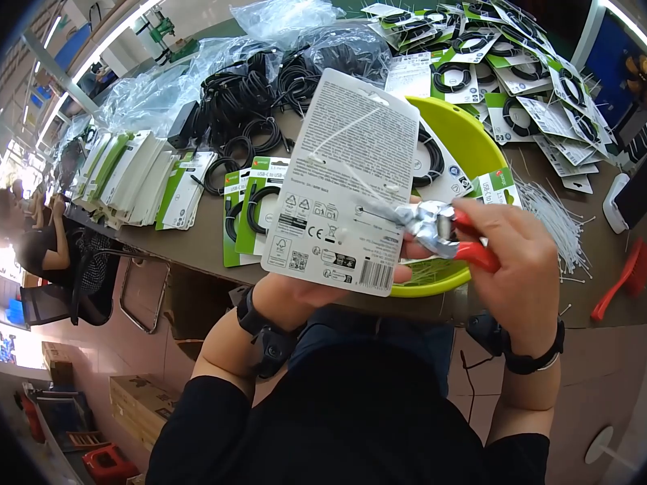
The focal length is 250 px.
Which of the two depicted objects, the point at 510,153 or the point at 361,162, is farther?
the point at 510,153

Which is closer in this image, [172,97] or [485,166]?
[485,166]

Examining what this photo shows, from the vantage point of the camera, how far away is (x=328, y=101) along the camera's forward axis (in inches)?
7.09

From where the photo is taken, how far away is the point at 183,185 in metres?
0.469

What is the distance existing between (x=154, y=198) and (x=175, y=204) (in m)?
0.068

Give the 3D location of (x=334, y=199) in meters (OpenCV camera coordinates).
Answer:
(0.008, -0.031, 0.175)

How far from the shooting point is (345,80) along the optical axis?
0.185 meters

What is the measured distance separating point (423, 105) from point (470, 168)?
0.377ft

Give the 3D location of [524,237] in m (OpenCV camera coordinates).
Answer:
(0.132, -0.002, 0.124)

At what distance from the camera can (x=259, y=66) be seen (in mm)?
463

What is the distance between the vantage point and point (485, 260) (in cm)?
14.6

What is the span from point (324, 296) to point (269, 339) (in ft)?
0.202

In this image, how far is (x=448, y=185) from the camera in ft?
0.862

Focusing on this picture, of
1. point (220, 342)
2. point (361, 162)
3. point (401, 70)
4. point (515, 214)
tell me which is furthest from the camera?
point (401, 70)

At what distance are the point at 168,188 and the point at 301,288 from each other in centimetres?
47.7

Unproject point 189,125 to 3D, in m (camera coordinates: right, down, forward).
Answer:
(-0.339, -0.287, 0.501)

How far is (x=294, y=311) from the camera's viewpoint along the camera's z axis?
0.217m

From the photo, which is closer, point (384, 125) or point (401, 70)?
point (384, 125)

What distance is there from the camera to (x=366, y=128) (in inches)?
7.39

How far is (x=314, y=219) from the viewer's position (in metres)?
0.170

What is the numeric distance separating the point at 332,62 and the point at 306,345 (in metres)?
0.620

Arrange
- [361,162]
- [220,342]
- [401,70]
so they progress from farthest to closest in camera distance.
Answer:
[401,70]
[220,342]
[361,162]

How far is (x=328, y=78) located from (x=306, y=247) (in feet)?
0.480
